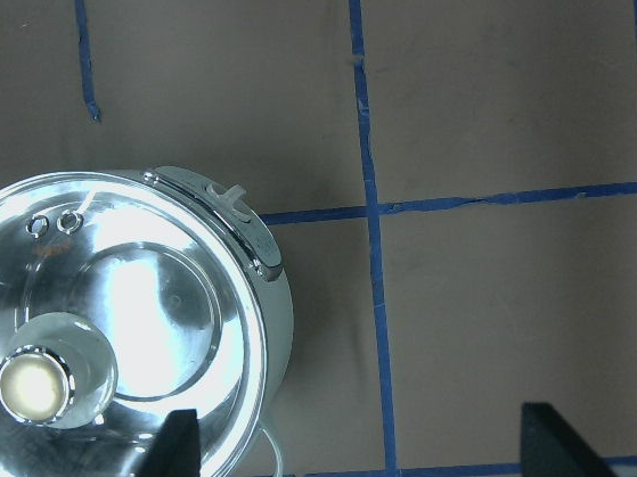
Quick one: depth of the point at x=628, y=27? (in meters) Approx. 0.428 meters.
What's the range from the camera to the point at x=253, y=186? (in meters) Approx. 0.460 meters.
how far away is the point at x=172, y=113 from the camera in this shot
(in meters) Approx. 0.460 meters.
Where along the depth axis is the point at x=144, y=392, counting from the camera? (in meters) Approx. 0.429 meters.
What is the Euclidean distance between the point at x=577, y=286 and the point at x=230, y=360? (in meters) Approx. 0.295 meters.
